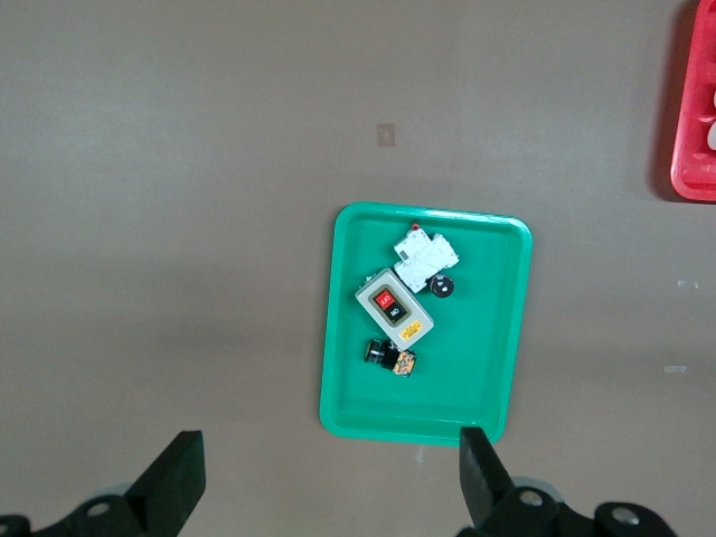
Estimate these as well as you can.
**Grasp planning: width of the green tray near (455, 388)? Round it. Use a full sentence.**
The real width of the green tray near (455, 388) is roughly 26 cm.

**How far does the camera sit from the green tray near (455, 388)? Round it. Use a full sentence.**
The image puts the green tray near (455, 388) at a depth of 63 cm.

